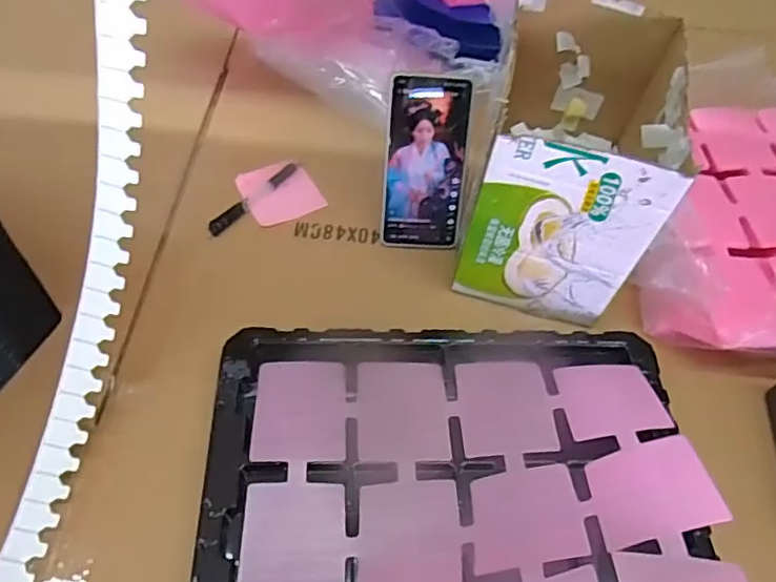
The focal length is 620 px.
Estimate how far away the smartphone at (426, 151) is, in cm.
59.3
